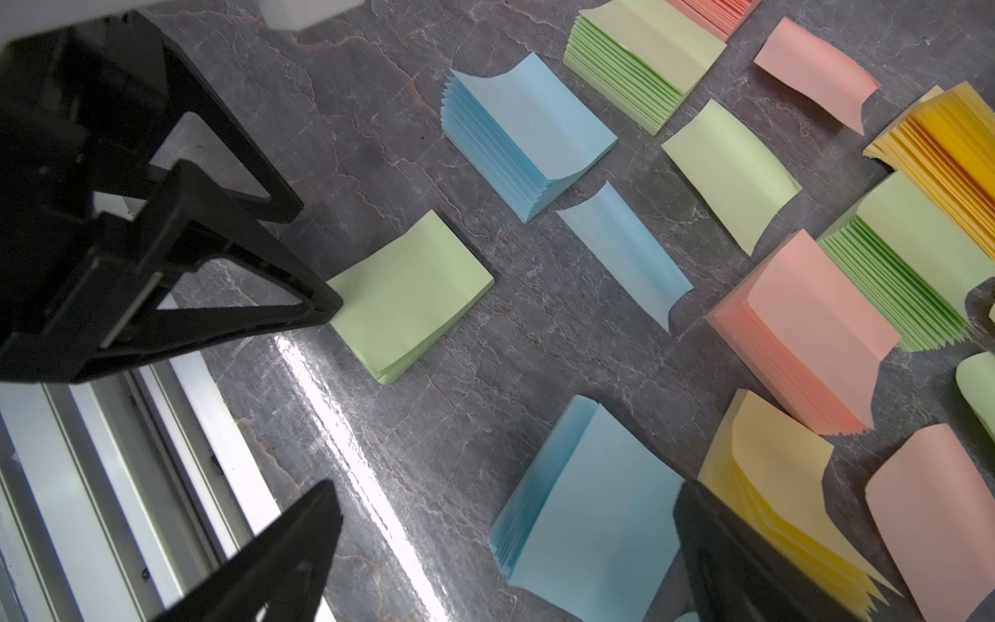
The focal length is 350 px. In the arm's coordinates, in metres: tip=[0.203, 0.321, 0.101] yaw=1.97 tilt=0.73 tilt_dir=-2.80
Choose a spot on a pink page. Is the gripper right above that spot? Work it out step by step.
Pink page: at (796, 57)
Going straight down, the gripper lands at: (499, 454)
Offset right in the picture ≈ 0.207 m
Offset up in the picture ≈ 0.246 m
Picture right, in the arm's axes = (cos(yaw), sin(yaw)) = (cos(1.97), sin(1.97)) = (-0.389, 0.921)
Picture up, in the arm's axes = (-sin(yaw), cos(yaw)) = (-0.921, -0.389)
Move = offset right · picture right + offset up · picture up = 0.207 · (-0.389, 0.921) + 0.246 · (-0.921, -0.389) = (-0.307, 0.095) m
Goal = tip + move = (0.203, 0.321) + (-0.307, 0.095) = (-0.104, 0.416) m
Distance to move = √((-0.307)² + 0.095²) = 0.321 m
Lined up (within 0.02 m)? 0.321 ≥ 0.02, so no
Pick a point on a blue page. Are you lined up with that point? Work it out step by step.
Blue page: at (602, 221)
Going straight down, the gripper lands at: (499, 454)
Offset right in the picture ≈ 0.061 m
Offset up in the picture ≈ 0.125 m
Picture right, in the arm's axes = (cos(yaw), sin(yaw)) = (cos(1.97), sin(1.97)) = (-0.389, 0.921)
Picture up, in the arm's axes = (-sin(yaw), cos(yaw)) = (-0.921, -0.389)
Move = offset right · picture right + offset up · picture up = 0.061 · (-0.389, 0.921) + 0.125 · (-0.921, -0.389) = (-0.139, 0.008) m
Goal = tip + move = (0.203, 0.321) + (-0.139, 0.008) = (0.064, 0.329) m
Distance to move = √((-0.139)² + 0.008²) = 0.139 m
Lined up (within 0.02 m)? 0.139 ≥ 0.02, so no
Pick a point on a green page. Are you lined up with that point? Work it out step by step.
Green page: at (741, 178)
Going straight down, the gripper lands at: (499, 454)
Offset right in the picture ≈ 0.154 m
Offset up in the picture ≈ 0.156 m
Picture right, in the arm's axes = (cos(yaw), sin(yaw)) = (cos(1.97), sin(1.97)) = (-0.389, 0.921)
Picture up, in the arm's axes = (-sin(yaw), cos(yaw)) = (-0.921, -0.389)
Move = offset right · picture right + offset up · picture up = 0.154 · (-0.389, 0.921) + 0.156 · (-0.921, -0.389) = (-0.204, 0.081) m
Goal = tip + move = (0.203, 0.321) + (-0.204, 0.081) = (-0.001, 0.402) m
Distance to move = √((-0.204)² + 0.081²) = 0.219 m
Lined up (within 0.02 m)? 0.219 ≥ 0.02, so no
